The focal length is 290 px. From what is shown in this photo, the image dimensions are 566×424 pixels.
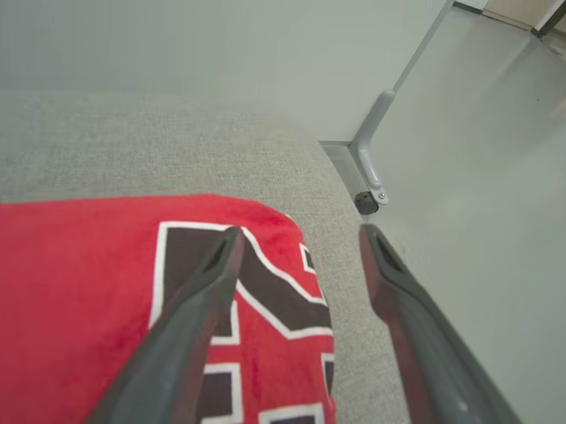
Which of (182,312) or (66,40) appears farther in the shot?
(66,40)

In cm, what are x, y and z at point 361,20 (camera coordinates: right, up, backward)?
(15.0, 36.7, -54.4)

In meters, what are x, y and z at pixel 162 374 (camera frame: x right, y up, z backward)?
(-0.025, -0.034, -0.061)

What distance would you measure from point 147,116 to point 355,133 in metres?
0.634

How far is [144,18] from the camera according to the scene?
43.4 centimetres

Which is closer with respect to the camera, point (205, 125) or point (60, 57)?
point (205, 125)

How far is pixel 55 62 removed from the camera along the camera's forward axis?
1.456 feet

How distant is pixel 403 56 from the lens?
0.641m

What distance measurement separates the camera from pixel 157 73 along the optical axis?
0.507 meters

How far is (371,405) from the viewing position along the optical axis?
0.522ft

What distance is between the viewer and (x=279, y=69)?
572 mm

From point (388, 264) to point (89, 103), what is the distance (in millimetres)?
257

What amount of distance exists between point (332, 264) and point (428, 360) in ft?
0.472

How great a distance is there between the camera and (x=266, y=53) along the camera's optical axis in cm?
53.9

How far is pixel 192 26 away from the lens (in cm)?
46.4

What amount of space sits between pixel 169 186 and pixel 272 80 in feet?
1.520

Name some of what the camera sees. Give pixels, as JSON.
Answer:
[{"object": "metal leg", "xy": [362, 146]}, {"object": "pale floor", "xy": [501, 235]}]

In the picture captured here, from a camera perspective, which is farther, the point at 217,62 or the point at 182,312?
the point at 217,62
